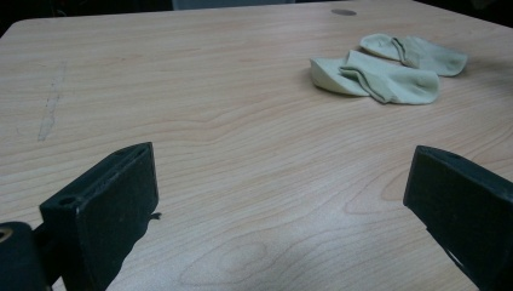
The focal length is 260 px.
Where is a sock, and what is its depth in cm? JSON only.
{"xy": [421, 55], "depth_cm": 34.7}
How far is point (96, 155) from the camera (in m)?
0.185
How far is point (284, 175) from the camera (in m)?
0.177
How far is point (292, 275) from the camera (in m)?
0.126
